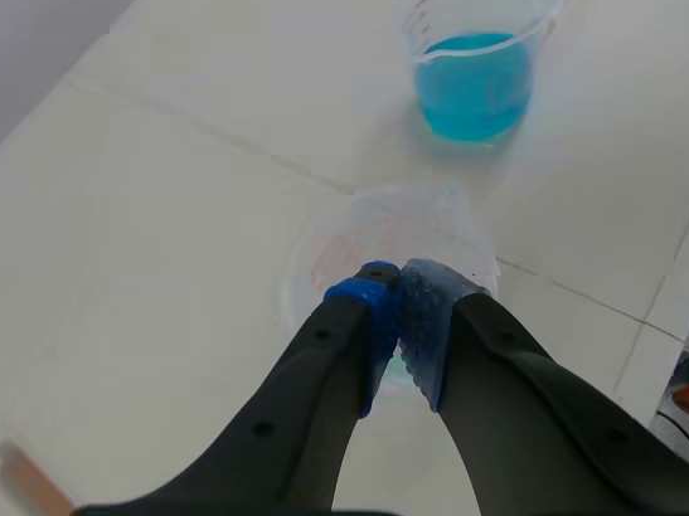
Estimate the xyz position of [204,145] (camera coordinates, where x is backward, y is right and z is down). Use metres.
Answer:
(-0.403, -0.113, -0.091)

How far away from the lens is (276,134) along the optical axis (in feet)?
1.276

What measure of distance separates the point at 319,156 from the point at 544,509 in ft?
1.077

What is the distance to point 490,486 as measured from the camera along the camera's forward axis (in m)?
0.076

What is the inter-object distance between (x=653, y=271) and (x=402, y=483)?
183 millimetres

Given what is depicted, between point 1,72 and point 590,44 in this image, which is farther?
point 1,72

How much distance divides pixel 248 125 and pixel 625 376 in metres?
0.317

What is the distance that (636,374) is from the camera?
253 millimetres

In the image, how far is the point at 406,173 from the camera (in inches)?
13.52

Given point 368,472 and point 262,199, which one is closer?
point 368,472

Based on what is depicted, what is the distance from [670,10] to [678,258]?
0.646 feet

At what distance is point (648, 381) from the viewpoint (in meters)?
0.251

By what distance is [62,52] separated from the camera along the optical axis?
2.020 feet

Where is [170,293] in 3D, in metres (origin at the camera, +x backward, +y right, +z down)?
(-0.349, -0.122, 0.025)

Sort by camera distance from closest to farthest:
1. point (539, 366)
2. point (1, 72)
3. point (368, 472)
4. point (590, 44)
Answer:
point (539, 366)
point (368, 472)
point (590, 44)
point (1, 72)

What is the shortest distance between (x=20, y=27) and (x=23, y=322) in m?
0.391

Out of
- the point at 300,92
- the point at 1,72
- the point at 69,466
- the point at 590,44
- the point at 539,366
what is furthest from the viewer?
the point at 1,72

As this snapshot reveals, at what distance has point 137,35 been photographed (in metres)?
0.489

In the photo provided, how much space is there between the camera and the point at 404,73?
0.383 metres

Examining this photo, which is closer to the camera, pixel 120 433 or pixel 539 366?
pixel 539 366

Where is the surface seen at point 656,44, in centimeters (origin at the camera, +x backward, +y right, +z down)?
(-33.7, 21.6, -14.8)

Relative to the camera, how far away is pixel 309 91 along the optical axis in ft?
1.313

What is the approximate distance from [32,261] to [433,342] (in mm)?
399
